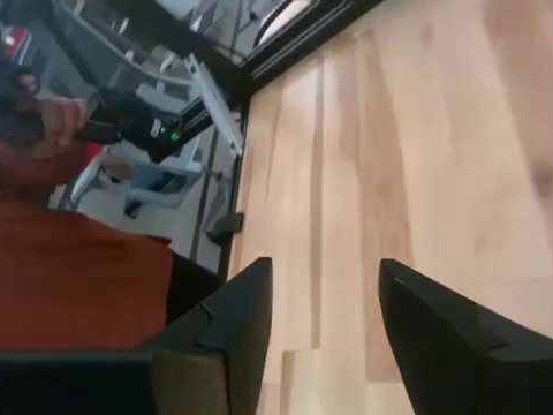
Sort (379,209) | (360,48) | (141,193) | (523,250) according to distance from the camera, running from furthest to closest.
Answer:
(141,193)
(360,48)
(379,209)
(523,250)

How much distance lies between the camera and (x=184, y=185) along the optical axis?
143.6cm

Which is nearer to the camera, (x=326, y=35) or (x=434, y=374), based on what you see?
(x=434, y=374)

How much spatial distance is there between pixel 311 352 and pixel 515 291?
168 millimetres

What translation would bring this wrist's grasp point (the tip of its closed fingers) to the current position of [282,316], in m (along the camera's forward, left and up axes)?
(0.245, 0.008, -0.085)

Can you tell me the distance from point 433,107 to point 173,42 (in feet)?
1.087

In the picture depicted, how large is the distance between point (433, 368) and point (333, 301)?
251 mm

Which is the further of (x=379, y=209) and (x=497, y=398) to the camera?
(x=379, y=209)

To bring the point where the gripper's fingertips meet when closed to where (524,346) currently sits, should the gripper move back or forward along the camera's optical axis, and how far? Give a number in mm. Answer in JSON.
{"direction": "back", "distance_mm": 52}

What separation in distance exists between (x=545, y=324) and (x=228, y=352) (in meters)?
0.219

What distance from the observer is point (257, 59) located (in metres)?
0.537

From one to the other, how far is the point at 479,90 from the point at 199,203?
6.398ft

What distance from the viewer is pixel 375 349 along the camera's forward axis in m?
0.274

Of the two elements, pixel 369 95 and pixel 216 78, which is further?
pixel 216 78

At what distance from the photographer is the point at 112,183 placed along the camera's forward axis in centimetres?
133.6

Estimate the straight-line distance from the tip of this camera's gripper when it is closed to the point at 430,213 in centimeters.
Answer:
20.2

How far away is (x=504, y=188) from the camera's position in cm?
24.7

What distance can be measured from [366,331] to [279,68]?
0.378 m

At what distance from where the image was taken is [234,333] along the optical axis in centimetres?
6.4

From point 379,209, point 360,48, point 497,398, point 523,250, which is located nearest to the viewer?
point 497,398

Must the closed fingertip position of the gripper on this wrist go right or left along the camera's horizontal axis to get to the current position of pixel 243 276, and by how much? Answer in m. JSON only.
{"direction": "left", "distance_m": 0.023}

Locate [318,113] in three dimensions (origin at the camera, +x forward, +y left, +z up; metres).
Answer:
(0.433, -0.049, 0.110)

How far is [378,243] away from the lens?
0.306 meters

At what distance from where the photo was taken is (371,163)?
344mm

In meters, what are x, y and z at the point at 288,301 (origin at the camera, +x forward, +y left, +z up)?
(0.356, -0.012, -0.090)

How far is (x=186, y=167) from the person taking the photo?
1354mm

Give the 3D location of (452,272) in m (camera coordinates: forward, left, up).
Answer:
(0.253, -0.122, -0.045)
